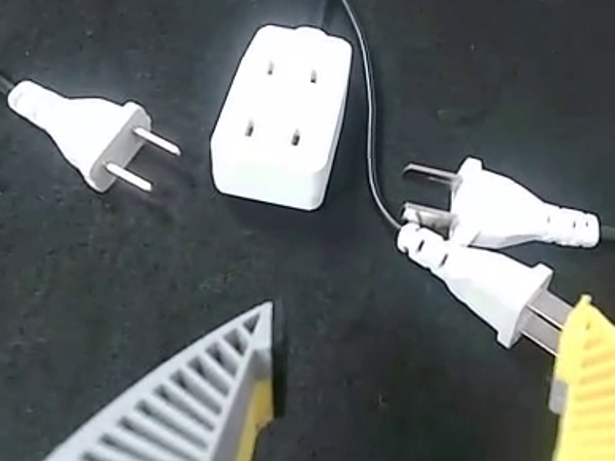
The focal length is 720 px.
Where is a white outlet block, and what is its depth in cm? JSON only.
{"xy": [275, 141], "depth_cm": 17.9}
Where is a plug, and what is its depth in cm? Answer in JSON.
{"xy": [99, 133], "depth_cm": 18.9}
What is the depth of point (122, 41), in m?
0.217
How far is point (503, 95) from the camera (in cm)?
21.3
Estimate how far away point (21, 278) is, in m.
0.185
